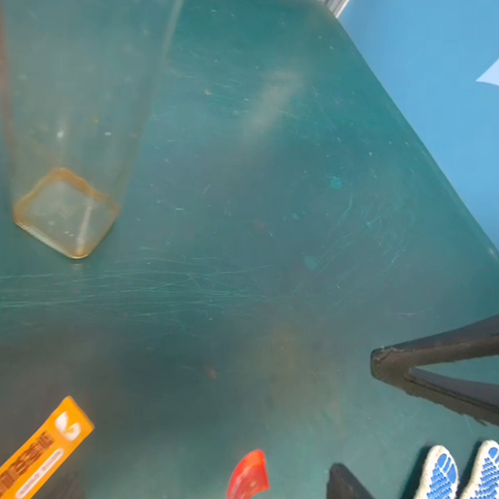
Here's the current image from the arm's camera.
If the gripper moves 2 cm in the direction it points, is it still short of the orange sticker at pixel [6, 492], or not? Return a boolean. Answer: True
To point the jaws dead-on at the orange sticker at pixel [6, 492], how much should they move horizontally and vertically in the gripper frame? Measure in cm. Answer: 9.2 left / 6.8 down
